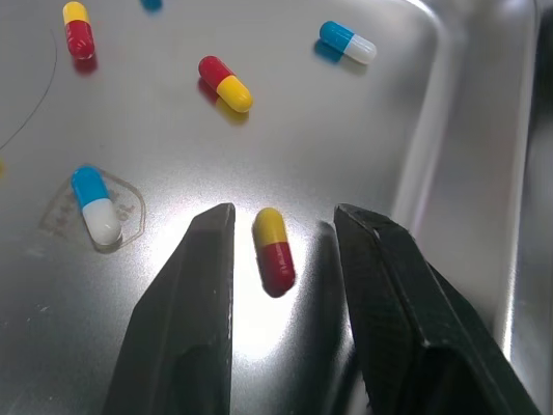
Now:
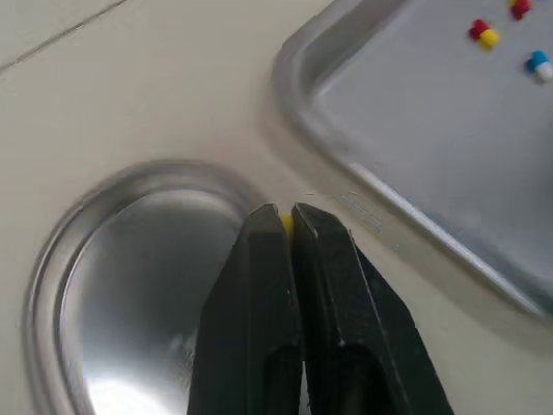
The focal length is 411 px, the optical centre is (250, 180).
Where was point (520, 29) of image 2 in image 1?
[87, 96]
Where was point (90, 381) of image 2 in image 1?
out of view
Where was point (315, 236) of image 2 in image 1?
on the gripper
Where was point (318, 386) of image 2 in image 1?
on the gripper
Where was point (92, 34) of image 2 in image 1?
out of view
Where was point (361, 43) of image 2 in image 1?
out of view
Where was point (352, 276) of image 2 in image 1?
on the gripper
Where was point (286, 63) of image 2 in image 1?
out of view
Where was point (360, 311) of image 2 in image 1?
on the gripper
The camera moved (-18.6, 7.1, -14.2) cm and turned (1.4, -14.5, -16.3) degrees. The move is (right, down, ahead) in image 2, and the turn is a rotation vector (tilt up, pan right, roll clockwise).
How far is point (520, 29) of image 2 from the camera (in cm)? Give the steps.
Match in image 1: (87, 96)
Lens distortion: small
With the camera's turn undone = (87, 96) rotated by (-1.4, 14.5, 16.3) degrees = (224, 85)
Disparity in x = 224 − 520 = -296 px
Pixels from centre = 224 − 250 = -26 px
Depth = (focal length × move right − pixels from centre × move ahead) / disparity = (411 × (-18.6) − (-26) × (-14.2)) / (-296) = (-7644.6 − 369.2) / (-296) = -8013.8 / (-296) = 27.1 cm
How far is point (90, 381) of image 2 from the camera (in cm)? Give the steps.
Match in image 1: out of view, so can't triangulate
Depth ≈ 16.0 cm
